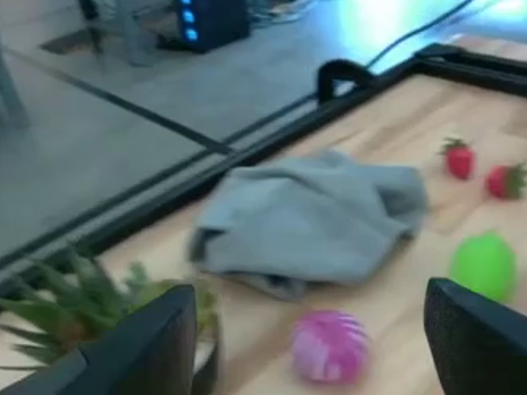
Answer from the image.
### The round green cabbage-like toy near (483,265) sideways from the fingers: how far? In centimetres, please.
15.8 cm to the right

### What distance is the grey cloth near (307,218) from the robot's fingertips? In centimetres, please.
34.6 cm

### Tell me the distance from the viewpoint to the round green cabbage-like toy near (483,265). In centimetres, please.
39.1 cm

